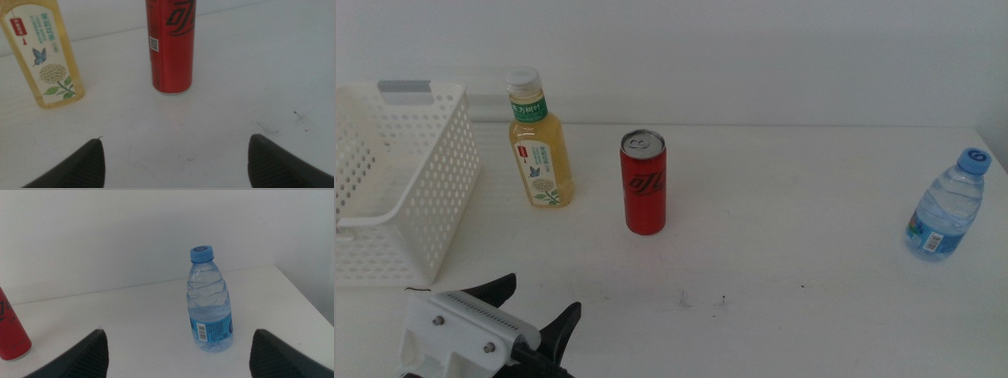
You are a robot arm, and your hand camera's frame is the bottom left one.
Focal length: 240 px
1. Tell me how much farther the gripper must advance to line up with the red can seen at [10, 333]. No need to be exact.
28 centimeters
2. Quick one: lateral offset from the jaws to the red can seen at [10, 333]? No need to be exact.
left by 30 centimeters
